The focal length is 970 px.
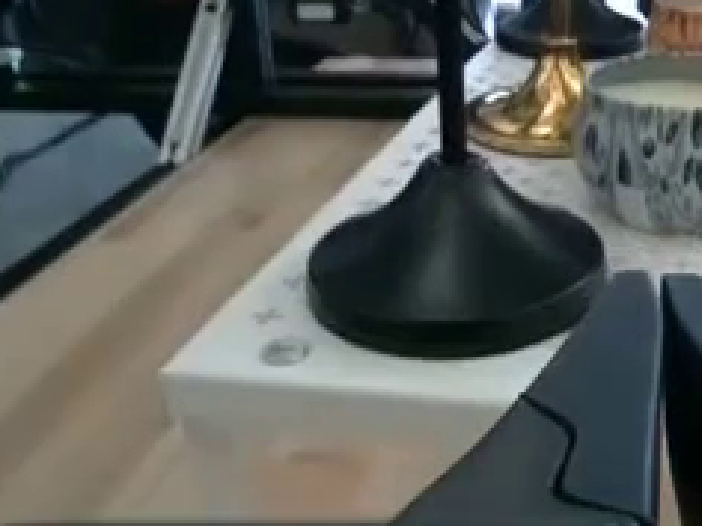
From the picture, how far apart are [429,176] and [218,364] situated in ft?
0.182

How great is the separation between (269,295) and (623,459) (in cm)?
16.0

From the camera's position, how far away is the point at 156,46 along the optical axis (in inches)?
35.86

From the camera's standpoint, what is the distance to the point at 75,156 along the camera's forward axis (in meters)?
0.782

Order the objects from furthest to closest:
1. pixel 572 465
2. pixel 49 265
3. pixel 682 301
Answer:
pixel 49 265 → pixel 682 301 → pixel 572 465

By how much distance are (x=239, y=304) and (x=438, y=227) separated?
47mm

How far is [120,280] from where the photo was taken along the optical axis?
570 mm

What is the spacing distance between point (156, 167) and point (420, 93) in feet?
0.696

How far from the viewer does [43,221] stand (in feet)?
2.176

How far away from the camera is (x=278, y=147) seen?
76.4 centimetres

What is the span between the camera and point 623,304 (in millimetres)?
92

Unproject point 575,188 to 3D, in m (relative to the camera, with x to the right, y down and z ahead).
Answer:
(0.062, -0.020, 0.266)

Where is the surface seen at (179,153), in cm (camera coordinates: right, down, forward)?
(-12.0, -8.2, 75.3)

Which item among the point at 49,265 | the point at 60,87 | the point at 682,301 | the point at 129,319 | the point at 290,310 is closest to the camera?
the point at 682,301

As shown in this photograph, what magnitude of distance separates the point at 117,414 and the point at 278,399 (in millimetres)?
267

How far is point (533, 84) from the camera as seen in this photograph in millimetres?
307

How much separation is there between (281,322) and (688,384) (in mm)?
131

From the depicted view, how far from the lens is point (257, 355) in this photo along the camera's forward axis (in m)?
0.199

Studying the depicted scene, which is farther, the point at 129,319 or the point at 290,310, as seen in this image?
the point at 129,319

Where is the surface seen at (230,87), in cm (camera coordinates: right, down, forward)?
(-9.5, -14.5, 83.4)

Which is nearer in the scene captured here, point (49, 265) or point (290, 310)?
point (290, 310)

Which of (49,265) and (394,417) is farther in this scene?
(49,265)

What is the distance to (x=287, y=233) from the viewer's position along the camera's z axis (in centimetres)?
60.6
